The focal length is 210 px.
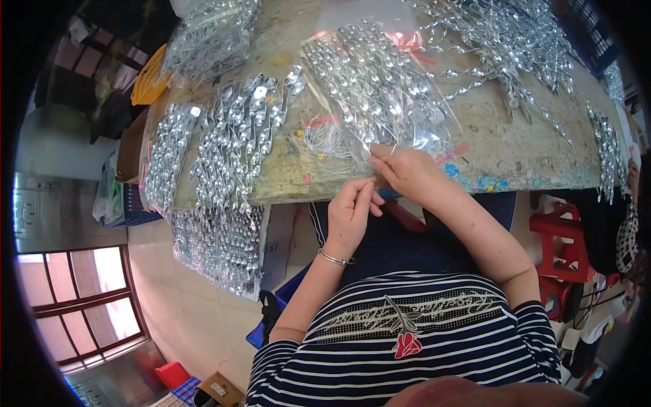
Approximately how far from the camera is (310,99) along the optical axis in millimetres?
371

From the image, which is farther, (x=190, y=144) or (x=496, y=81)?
(x=190, y=144)

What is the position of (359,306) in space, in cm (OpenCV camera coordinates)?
(2.9, 12.2, 21.9)

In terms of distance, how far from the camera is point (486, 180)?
0.308 m

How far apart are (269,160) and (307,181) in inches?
3.44

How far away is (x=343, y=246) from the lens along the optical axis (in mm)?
300

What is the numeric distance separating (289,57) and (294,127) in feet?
0.639

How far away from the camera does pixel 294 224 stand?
1039 millimetres

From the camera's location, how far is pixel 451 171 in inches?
12.66

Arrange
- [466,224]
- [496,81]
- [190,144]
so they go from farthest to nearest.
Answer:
[190,144] → [496,81] → [466,224]

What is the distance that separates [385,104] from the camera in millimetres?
318

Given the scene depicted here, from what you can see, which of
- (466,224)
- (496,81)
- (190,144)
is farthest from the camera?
(190,144)

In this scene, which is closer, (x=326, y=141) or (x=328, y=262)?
(x=328, y=262)

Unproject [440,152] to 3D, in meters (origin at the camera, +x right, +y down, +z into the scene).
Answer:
(0.182, -0.084, 0.324)

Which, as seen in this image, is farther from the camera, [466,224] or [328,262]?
[328,262]

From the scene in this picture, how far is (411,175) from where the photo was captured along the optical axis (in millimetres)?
253

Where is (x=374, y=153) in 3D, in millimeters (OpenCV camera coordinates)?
(58, -69, 294)

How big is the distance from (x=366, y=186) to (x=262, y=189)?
0.200 metres

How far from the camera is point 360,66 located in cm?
34.2

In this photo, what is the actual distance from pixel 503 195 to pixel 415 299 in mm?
331

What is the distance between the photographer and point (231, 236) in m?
0.726

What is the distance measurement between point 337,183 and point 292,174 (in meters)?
0.088

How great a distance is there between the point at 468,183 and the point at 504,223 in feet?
0.519
